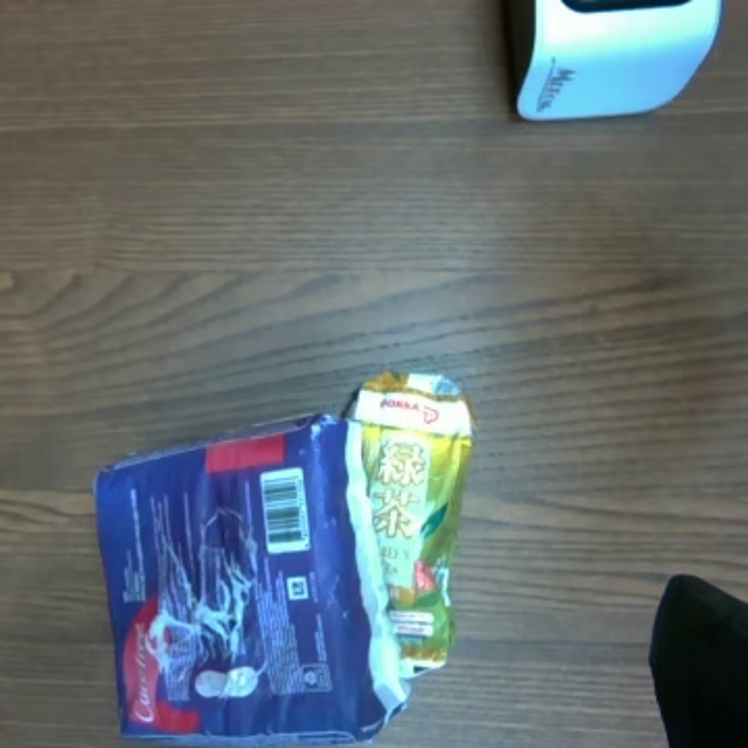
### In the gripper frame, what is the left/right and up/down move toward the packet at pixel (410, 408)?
61 millimeters to the right, then 87 millimeters down

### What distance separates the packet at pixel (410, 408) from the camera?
approximately 329 millimeters

